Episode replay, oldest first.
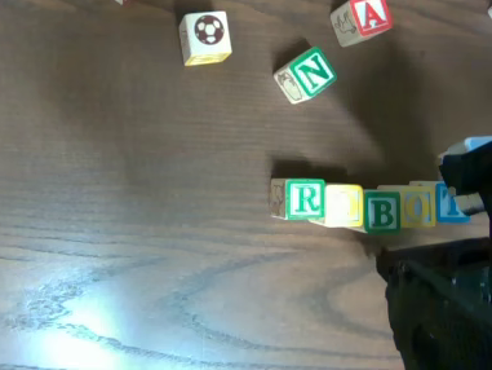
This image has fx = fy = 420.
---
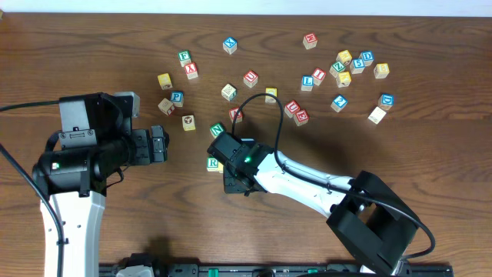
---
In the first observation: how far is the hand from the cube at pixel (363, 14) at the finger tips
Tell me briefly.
My estimate: 288 mm.
